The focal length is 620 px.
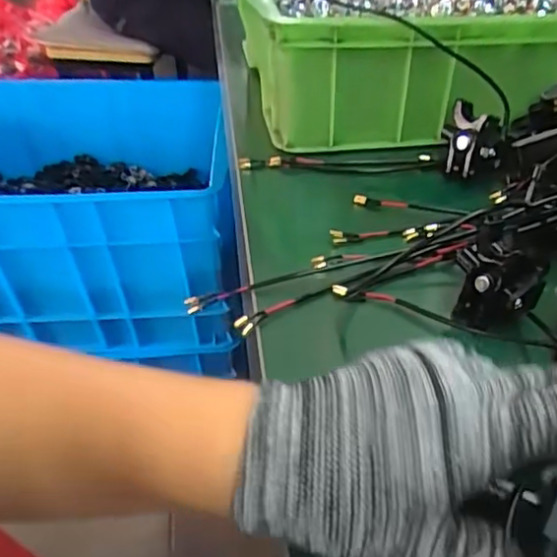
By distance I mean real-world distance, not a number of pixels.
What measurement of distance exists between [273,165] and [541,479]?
0.381 meters

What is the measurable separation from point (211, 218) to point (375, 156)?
0.353m

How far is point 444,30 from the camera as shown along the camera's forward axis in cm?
50.0

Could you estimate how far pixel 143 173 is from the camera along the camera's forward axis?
1.185m

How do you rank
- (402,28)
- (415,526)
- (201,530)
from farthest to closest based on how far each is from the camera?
(201,530) → (402,28) → (415,526)

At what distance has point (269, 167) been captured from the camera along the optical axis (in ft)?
1.813

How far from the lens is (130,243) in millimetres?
889

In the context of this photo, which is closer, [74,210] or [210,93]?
[74,210]

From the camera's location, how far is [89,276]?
2.973 ft

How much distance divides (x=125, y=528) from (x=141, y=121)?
703 mm

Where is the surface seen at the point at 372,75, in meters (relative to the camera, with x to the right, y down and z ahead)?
(0.079, -0.164, 0.523)

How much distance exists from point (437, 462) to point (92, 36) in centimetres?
143.2

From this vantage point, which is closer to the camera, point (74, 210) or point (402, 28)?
point (402, 28)

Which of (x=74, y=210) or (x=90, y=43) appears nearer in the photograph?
(x=74, y=210)

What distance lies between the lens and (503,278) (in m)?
0.368

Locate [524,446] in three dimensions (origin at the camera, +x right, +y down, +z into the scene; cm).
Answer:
(8.4, 5.8, 19.8)

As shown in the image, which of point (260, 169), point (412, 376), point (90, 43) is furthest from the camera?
point (90, 43)

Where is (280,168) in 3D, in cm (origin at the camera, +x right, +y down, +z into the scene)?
(0.4, -9.2, 55.1)

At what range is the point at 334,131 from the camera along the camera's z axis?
557 mm

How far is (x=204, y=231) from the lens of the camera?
87.6cm

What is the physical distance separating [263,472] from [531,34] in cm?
45.6

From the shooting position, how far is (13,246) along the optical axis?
2.901 ft

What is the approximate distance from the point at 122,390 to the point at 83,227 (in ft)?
2.077
